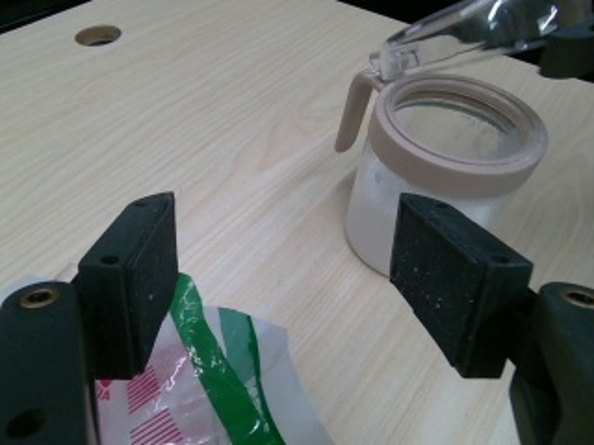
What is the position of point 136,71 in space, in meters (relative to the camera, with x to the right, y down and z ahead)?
(-0.156, -0.147, 0.378)

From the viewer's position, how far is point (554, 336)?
0.213ft

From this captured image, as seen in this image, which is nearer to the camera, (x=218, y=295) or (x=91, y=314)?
(x=91, y=314)

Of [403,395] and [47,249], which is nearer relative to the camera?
[403,395]

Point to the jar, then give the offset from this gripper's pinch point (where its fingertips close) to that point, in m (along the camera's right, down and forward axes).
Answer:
(433,182), offset (0.061, -0.025, 0.071)

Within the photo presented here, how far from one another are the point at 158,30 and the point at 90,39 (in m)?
0.074

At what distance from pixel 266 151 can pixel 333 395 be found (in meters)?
0.187

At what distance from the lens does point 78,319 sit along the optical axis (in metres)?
0.062

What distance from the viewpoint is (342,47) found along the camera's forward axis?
0.430m

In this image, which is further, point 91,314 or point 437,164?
point 437,164

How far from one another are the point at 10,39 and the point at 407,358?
1.610 ft

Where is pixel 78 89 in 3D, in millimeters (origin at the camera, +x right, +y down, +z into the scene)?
(-201, -122, 352)

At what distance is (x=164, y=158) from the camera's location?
0.989 ft

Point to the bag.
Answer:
(210, 390)

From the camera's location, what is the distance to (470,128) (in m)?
0.219

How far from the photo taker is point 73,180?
27.9 centimetres

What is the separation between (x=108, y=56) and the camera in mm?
393

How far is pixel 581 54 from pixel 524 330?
12.5 centimetres

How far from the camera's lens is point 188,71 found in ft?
1.257
